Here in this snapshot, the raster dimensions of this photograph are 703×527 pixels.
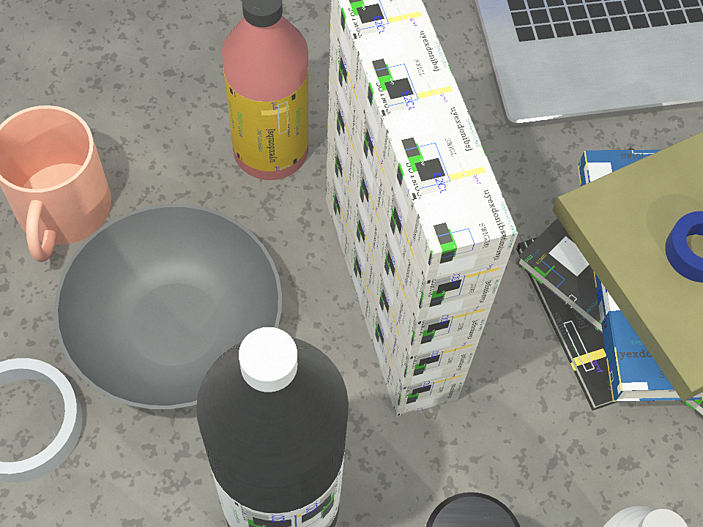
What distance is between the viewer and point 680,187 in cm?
88.5

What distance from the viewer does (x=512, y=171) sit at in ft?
3.20

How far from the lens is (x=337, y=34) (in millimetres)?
722

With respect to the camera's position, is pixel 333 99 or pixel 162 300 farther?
pixel 162 300

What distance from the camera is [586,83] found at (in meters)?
1.01

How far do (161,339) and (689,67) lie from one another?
555mm

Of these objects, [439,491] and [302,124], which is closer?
[439,491]

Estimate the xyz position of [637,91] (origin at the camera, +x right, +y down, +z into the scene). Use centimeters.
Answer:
(26.8, -16.1, 100.6)

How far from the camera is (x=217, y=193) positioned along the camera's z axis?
3.131 ft

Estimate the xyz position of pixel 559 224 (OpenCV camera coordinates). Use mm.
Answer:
(179, -34, 922)

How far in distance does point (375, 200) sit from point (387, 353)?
152mm

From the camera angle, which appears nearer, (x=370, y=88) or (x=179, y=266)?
(x=370, y=88)

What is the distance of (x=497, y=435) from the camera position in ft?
2.83

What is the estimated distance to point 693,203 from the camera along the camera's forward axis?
2.883ft

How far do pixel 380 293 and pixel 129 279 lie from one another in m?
0.23

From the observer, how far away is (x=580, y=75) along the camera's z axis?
1013 mm

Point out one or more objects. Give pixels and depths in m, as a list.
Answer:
- bowl (162, 301): 0.900 m
- box (411, 199): 0.630 m

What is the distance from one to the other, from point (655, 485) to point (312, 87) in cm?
46.8
